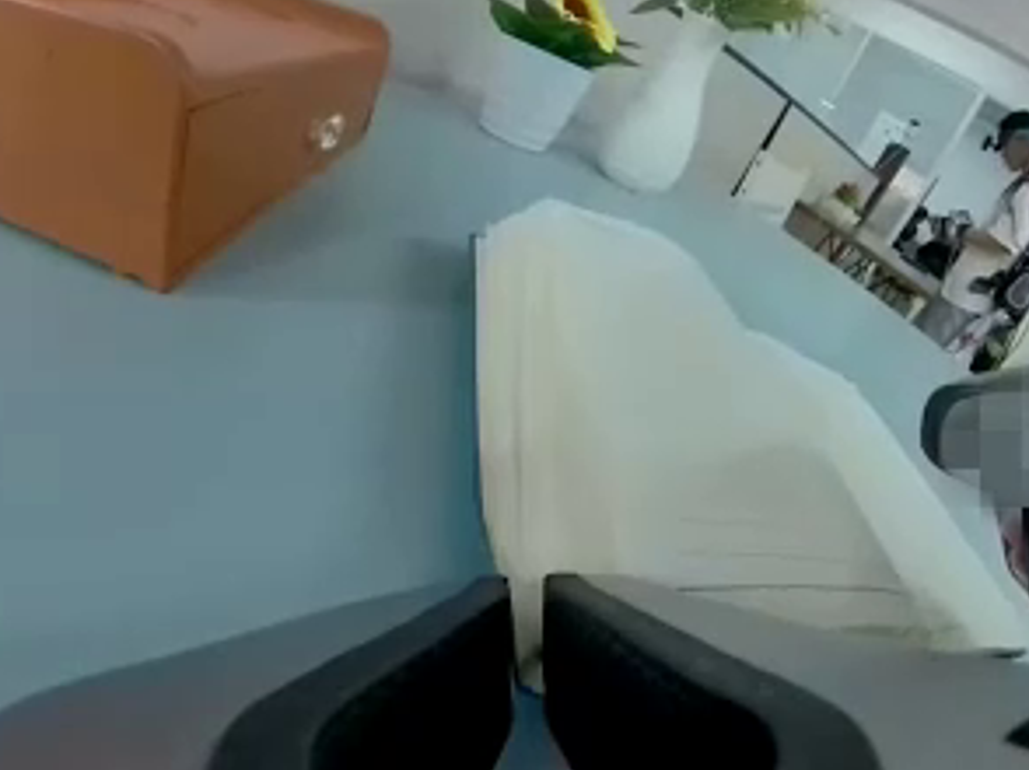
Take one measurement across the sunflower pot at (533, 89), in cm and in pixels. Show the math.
Physical span ≈ 8.7 cm
Edge pixels: (489, 80), (569, 116)
Span in the image = √((569 - 489)² + (116 - 80)²) = 88 px
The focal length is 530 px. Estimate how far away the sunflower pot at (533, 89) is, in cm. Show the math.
Distance from the camera = focal length × physical span / span in the image = 530 × 8.7 / 88 = 52.4 cm
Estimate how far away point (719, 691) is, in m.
0.060
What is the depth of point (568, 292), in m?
0.207
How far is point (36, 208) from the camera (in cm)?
14.5
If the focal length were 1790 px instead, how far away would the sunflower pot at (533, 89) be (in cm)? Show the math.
Distance from the camera = focal length × physical span / span in the image = 1790 × 8.7 / 88 = 177.0 cm
